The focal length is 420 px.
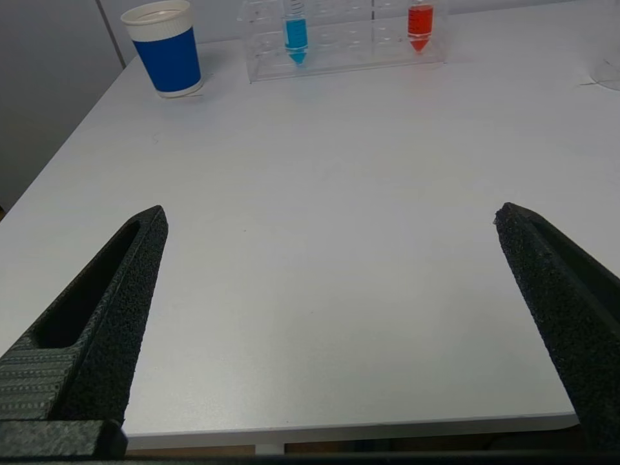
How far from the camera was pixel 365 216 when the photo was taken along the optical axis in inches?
12.18

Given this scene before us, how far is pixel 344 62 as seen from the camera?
0.512 metres

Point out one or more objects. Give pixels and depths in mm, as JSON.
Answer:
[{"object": "blue tube", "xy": [296, 32], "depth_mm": 491}]

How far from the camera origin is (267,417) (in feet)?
0.689

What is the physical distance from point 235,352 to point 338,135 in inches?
9.24

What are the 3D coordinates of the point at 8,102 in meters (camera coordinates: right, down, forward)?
(-0.580, -0.251, 0.784)

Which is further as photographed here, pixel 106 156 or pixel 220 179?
pixel 106 156

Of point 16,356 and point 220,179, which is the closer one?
point 16,356

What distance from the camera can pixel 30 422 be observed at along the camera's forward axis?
0.198 feet

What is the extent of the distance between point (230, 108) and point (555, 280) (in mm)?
424

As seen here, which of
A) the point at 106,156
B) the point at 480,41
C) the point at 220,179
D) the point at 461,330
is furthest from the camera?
the point at 480,41

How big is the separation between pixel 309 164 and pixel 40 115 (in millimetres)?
707

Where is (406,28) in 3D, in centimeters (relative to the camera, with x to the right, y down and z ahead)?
(12.0, -25.4, 51.7)

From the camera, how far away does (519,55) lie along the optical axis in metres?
0.486

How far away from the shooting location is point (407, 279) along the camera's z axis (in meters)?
0.263

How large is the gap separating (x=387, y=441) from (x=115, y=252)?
0.173 m

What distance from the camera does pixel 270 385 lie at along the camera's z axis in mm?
223

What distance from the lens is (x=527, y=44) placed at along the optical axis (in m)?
0.508
